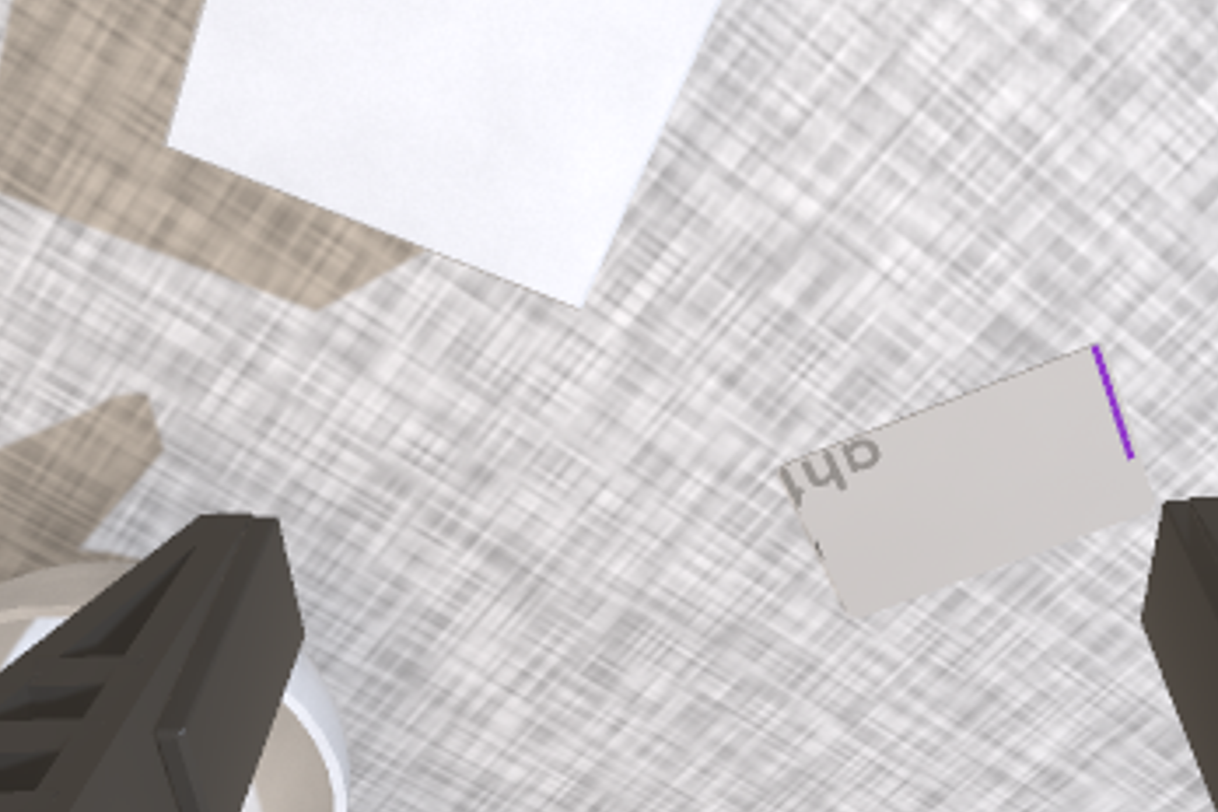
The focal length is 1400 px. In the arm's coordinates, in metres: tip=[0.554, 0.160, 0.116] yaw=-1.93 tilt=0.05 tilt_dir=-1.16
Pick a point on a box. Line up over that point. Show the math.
Box: pixel (456, 33)
Where the gripper would land: (681, 13)
Gap right in the image ≈ -0.036 m
Gap up in the image ≈ 0.017 m
Image right, in the arm's axes = (cos(yaw), sin(yaw)) = (cos(-1.93), sin(-1.93)) = (-0.352, -0.936)
Image up, in the arm's axes = (-sin(yaw), cos(yaw)) = (0.936, -0.352)
Move = gap right × image right + gap up × image up = -0.036 × (-0.352, -0.936) + 0.017 × (0.936, -0.352) = (0.029, 0.028) m
New position = tip + move = (0.554, 0.160) + (0.029, 0.028) = (0.583, 0.188) m
Length of the move = √(0.029² + 0.028²) = 0.040 m
Already lined up (within 0.02 m)? 0.040 ≥ 0.02, so no
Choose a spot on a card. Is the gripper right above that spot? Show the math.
Card: pixel (974, 481)
Where the gripper would land: (681, 13)
Gap right in the image ≈ 0.072 m
Gap up in the image ≈ -0.119 m
Image right, in the arm's axes = (cos(yaw), sin(yaw)) = (cos(-1.93), sin(-1.93)) = (-0.352, -0.936)
Image up, in the arm's axes = (-sin(yaw), cos(yaw)) = (0.936, -0.352)
Move = gap right × image right + gap up × image up = 0.072 × (-0.352, -0.936) + (-0.119) × (0.936, -0.352) = (-0.137, -0.026) m
New position = tip + move = (0.554, 0.160) + (-0.137, -0.026) = (0.417, 0.134) m
Length of the move = √((-0.137)² + (-0.026)²) = 0.139 m
Lined up (within 0.02 m)? 0.139 ≥ 0.02, so no
